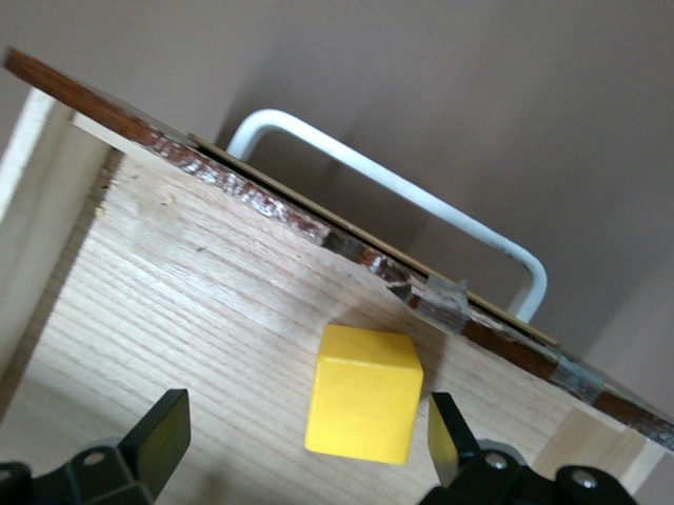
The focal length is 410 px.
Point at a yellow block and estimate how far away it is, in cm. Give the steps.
Position in the image: (369, 378)
Endpoints: (356, 458), (375, 331)
Size in pixels = √((375 − 356)² + (458 − 331)²) = 128 px
Physical size ≈ 6.4 cm
Depth = focal length × physical size ÷ size in pixels = 410 × 6.4 ÷ 128 = 20.5 cm
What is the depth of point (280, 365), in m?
0.241
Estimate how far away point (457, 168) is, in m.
0.323
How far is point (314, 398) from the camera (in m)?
0.189
